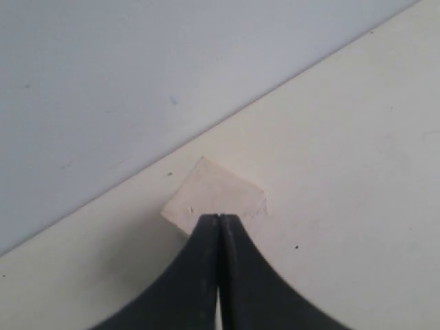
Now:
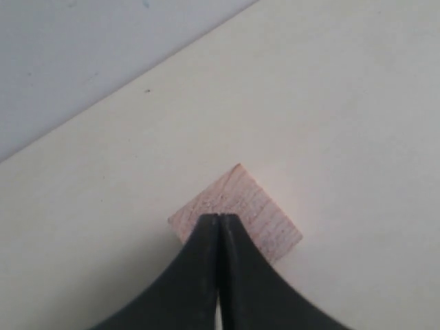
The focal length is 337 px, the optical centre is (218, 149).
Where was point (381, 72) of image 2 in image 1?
[395, 172]
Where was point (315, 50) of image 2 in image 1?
[332, 145]
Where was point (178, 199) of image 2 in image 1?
hidden
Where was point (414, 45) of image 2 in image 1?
[427, 145]
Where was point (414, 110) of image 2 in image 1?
[427, 213]
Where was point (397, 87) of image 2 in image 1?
[411, 189]
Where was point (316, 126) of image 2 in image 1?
[333, 224]
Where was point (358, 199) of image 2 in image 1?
[374, 304]
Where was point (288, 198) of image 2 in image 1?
hidden
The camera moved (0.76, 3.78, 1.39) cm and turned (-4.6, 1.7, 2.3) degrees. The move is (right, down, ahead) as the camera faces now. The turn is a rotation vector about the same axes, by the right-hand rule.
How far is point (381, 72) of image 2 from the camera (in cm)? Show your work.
Match in image 1: (395, 172)
Lens distortion: small
With the camera's turn undone = (395, 172) rotated by (4.6, -1.7, -2.3) degrees = (382, 138)
Disparity in y = 138 - 72 = 66 px
Pixels from centre = 138 - 149 = -11 px
Depth = (focal length * move down - pixels from centre * move ahead) / disparity = (337 * 3.78 - (-11) * 1.39) / 66 = (1273.86 - (-15.29)) / 66 = 1289.15 / 66 = 19.5 cm
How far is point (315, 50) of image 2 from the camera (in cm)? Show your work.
Match in image 1: (332, 145)
Lens distortion: small
With the camera's turn undone = (332, 145) rotated by (4.6, -1.7, -2.3) degrees = (321, 114)
Disparity in y = 114 - 50 = 64 px
Pixels from centre = 114 - 149 = -35 px
Depth = (focal length * move down - pixels from centre * move ahead) / disparity = (337 * 3.78 - (-35) * 1.39) / 64 = (1273.86 - (-48.65)) / 64 = 1322.51 / 64 = 20.7 cm
